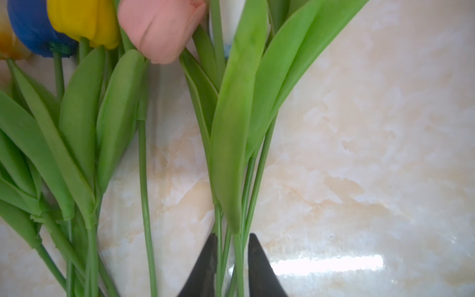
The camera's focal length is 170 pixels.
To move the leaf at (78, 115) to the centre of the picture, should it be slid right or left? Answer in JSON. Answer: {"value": "right"}
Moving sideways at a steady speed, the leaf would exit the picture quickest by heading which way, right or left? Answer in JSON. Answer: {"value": "left"}
